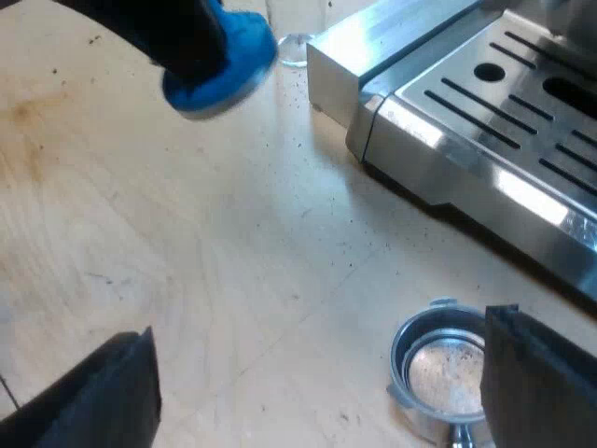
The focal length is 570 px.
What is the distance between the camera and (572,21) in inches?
14.24

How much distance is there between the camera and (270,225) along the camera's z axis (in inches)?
14.28

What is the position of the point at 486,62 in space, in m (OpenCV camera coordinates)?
(0.113, -0.108, 0.361)

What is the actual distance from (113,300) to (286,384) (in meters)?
0.116

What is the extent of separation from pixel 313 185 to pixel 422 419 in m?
0.176

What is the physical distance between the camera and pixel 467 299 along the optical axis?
12.82 inches

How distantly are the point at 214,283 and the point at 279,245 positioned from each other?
0.046m

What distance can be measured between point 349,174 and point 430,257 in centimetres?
8.3

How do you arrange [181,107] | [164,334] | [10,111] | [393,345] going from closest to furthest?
[181,107], [393,345], [164,334], [10,111]

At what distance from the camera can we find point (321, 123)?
16.39 inches

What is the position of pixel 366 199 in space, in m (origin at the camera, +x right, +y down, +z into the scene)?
(0.039, -0.023, 0.373)

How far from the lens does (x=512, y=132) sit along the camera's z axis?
0.324 m

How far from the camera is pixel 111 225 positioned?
1.208 feet

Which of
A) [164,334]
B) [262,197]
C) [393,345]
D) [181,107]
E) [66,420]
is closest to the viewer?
[66,420]

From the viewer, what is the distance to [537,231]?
300mm

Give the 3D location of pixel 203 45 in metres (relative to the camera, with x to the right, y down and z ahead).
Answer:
(-0.037, -0.068, 0.207)

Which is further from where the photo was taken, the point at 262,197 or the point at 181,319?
the point at 262,197

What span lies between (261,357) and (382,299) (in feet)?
0.252

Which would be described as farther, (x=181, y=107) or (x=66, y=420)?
(x=181, y=107)

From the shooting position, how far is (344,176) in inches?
15.15

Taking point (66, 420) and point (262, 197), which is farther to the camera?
point (262, 197)

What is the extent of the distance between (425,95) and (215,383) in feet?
0.677

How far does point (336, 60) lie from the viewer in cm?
37.8
